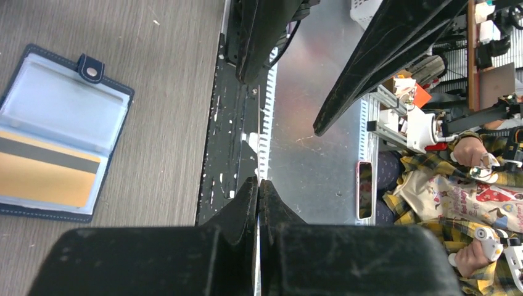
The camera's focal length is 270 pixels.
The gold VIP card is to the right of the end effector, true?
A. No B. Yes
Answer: A
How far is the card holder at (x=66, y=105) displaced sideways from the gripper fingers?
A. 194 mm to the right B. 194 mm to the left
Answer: B
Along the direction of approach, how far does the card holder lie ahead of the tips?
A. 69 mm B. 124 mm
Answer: B
